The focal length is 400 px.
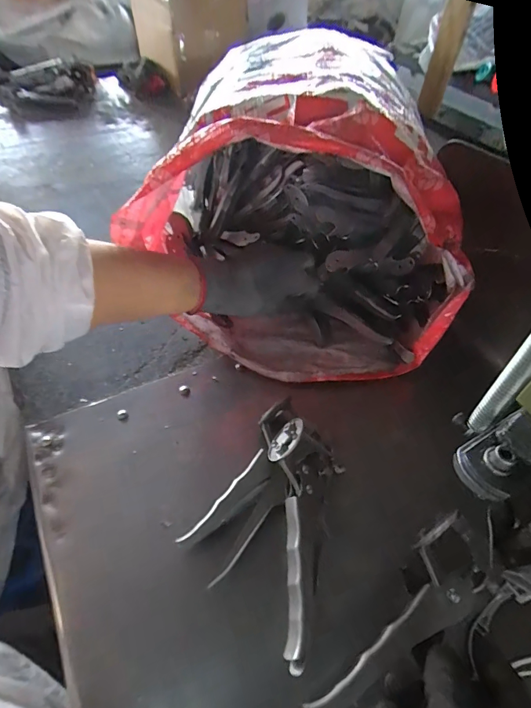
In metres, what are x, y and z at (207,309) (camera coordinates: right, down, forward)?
(-0.057, -0.045, 0.393)

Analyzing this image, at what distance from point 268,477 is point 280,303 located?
18.4 centimetres

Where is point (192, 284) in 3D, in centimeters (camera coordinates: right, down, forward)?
(-6.6, -6.4, 36.1)

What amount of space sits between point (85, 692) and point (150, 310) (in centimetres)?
29.0

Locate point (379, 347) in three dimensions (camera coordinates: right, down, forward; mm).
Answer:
(135, -8, 465)

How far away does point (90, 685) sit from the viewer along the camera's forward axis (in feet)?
0.94

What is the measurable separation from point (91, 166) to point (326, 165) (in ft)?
1.94

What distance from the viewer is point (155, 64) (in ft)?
3.32

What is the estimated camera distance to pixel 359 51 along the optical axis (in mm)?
566

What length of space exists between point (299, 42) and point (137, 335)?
414 millimetres

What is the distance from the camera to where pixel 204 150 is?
0.29 meters

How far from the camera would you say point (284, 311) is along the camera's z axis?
1.468 feet

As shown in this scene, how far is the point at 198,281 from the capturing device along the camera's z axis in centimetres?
36.4

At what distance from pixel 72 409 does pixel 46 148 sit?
758mm

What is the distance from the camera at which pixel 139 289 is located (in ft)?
1.08

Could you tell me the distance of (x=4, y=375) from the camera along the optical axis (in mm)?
960

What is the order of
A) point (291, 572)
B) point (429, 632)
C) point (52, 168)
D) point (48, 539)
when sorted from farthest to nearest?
point (52, 168)
point (48, 539)
point (291, 572)
point (429, 632)

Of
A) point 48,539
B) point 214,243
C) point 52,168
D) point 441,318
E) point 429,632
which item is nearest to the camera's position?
point 429,632

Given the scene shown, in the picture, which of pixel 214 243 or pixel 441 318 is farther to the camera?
pixel 214 243

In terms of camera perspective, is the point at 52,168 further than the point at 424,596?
Yes

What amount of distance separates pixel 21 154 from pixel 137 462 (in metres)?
0.86

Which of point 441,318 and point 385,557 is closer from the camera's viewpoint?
point 385,557

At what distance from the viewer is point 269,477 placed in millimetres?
350
